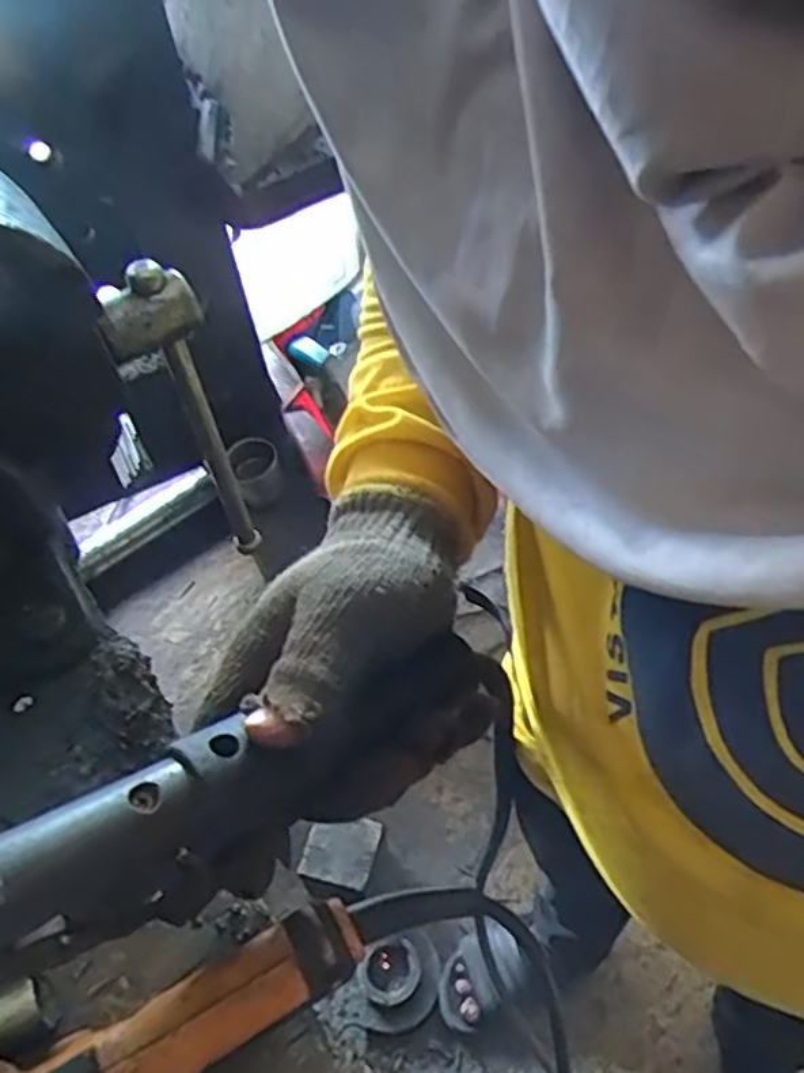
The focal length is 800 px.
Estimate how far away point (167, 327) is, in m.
0.489
